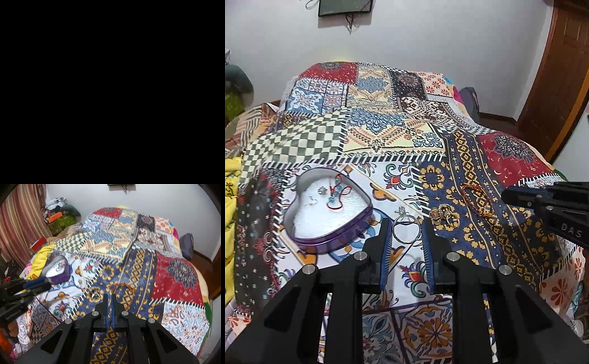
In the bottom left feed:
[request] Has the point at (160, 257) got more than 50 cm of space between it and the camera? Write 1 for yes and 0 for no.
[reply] 0
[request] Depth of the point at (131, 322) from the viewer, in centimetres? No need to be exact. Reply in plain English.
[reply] From the lens, the point at (131, 322) is about 7 cm away.
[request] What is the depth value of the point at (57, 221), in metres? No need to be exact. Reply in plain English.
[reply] Relative to the camera, the point at (57, 221) sits at a depth of 1.11 m.
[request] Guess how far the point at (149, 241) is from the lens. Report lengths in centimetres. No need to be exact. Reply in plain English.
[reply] The point at (149, 241) appears at a camera distance of 41 cm.
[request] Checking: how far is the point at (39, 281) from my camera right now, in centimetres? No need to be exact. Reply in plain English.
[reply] The point at (39, 281) lies at roughly 13 cm from the camera.
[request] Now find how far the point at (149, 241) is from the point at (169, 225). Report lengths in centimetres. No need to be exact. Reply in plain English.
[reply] The actual distance between the point at (169, 225) and the point at (149, 241) is close to 32 cm.
